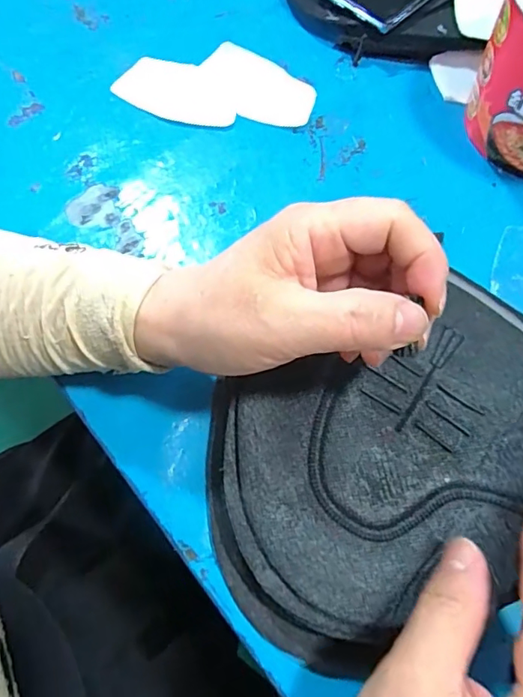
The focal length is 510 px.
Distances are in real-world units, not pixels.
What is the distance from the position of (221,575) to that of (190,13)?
415 mm

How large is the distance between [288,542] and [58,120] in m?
0.323

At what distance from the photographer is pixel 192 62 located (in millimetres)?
379

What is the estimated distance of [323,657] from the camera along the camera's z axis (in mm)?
249

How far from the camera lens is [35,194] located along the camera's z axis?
0.336m

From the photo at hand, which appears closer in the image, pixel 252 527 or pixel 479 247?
pixel 252 527

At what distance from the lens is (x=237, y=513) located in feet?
0.812

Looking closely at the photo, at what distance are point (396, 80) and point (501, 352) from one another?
0.778 ft

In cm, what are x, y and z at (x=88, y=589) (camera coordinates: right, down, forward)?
(-11.4, 15.7, 35.0)

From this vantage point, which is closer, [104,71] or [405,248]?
[405,248]

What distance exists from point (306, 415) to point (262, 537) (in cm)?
5.9

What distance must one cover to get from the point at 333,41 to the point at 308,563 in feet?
1.206

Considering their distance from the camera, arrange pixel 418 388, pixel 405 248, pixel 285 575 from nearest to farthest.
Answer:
pixel 405 248, pixel 285 575, pixel 418 388

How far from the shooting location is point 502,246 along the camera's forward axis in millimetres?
330

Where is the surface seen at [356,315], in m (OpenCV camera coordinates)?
(0.034, -0.012, 0.183)

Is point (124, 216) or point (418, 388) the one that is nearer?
point (418, 388)

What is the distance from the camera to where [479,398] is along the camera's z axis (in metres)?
0.261

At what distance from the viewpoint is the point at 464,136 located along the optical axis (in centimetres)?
36.0

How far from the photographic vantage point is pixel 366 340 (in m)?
0.187

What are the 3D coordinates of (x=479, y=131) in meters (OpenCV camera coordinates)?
(0.151, -0.151, 0.345)

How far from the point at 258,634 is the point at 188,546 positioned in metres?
0.052

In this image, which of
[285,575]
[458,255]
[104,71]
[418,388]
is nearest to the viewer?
[285,575]

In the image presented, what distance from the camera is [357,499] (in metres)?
0.245
